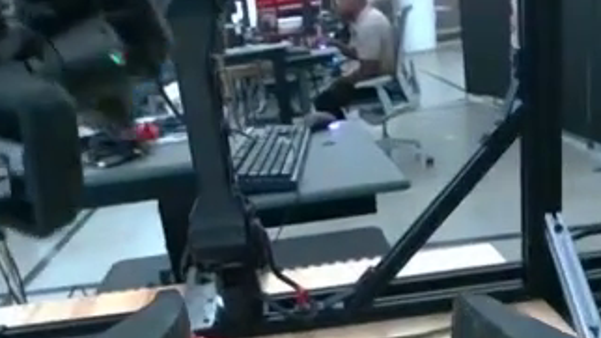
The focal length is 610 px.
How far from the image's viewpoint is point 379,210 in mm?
3246

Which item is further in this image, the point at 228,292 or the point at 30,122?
the point at 228,292

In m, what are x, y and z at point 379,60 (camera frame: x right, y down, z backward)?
(0.502, -0.687, -3.971)

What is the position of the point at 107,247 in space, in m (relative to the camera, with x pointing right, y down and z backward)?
(-1.116, 0.453, -3.409)

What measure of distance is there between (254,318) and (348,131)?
0.801m

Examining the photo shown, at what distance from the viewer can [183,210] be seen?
1029 millimetres

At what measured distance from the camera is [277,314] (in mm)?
725

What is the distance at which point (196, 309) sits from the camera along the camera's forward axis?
2.446ft

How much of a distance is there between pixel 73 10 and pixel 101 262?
10.115 ft

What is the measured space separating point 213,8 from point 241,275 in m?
0.307

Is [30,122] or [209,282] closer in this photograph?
[30,122]

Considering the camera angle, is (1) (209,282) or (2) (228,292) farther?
(1) (209,282)

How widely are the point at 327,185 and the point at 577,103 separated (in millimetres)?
3666

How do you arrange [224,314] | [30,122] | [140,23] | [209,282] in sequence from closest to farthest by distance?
[30,122] → [140,23] → [224,314] → [209,282]

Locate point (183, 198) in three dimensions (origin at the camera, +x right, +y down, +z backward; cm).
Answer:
(-20.0, 5.2, -102.2)

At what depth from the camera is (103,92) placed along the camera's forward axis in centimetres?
33.6

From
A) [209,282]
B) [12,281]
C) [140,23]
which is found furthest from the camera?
[12,281]

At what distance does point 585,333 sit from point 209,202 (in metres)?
0.420

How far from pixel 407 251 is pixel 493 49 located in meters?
4.612

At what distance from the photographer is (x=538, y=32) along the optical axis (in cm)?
65.2

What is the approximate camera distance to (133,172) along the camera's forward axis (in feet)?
3.339

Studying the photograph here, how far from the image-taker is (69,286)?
2966 millimetres

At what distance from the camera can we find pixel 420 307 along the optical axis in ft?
2.361
